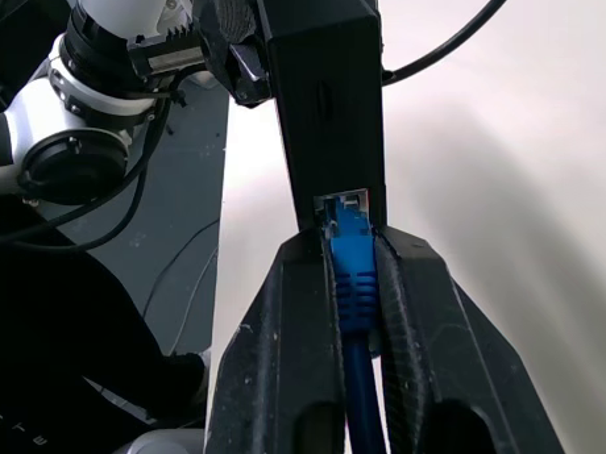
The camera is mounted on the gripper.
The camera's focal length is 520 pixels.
Give the depth of pixel (297, 321) relative to the camera. Tell me briefly.
Answer: Close to 6.5 centimetres.
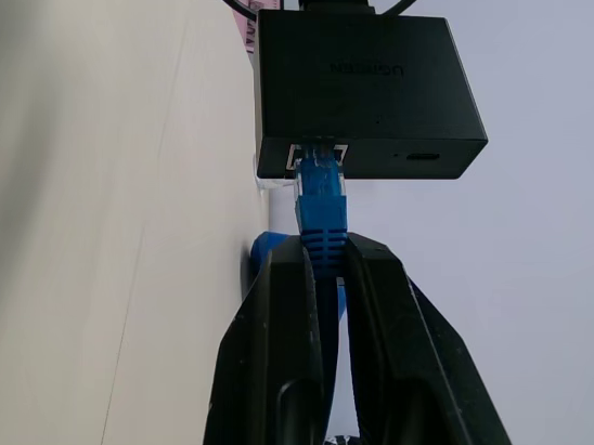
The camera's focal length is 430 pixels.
Give the depth of pixel (177, 86) relative to the camera. Tell me briefly.
Answer: Close to 39.4 centimetres.
